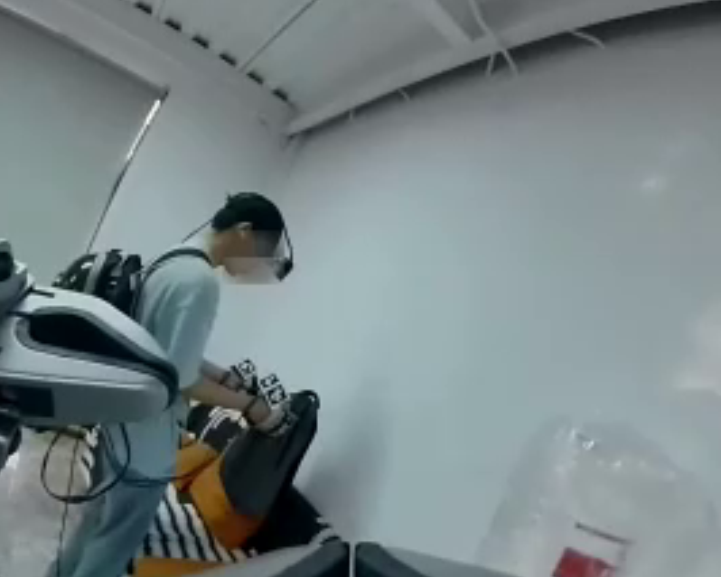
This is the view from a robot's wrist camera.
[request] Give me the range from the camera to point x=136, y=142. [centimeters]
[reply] Around 249.1 centimeters.
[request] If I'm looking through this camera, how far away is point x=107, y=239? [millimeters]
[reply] Around 2388 millimeters.
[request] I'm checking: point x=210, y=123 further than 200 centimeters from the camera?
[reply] Yes.
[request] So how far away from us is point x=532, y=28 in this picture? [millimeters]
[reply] Around 1327 millimeters.
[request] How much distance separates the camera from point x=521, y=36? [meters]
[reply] Around 1.384 meters.
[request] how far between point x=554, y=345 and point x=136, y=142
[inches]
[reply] Around 106.7 inches.
